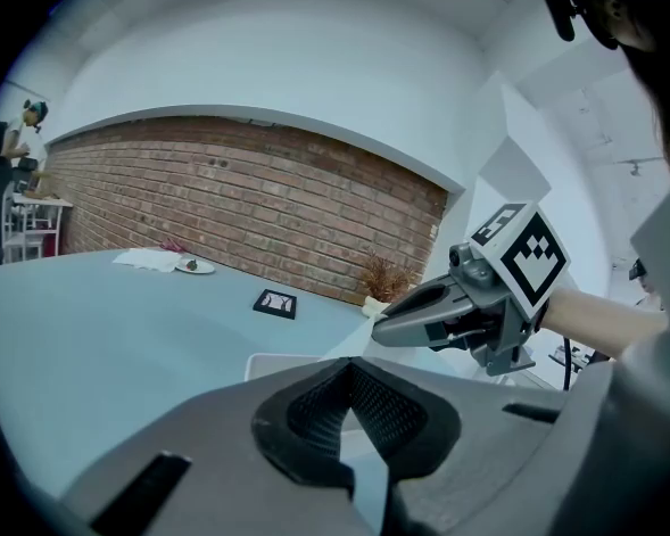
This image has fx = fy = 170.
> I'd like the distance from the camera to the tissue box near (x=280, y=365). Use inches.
~8in
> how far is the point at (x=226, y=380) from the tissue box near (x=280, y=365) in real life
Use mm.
~83mm
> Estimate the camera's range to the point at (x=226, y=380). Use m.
~0.19m
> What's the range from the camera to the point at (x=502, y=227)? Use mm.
~103mm
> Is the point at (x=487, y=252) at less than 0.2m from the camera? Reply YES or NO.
YES
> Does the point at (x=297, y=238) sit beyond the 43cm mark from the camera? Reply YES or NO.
YES
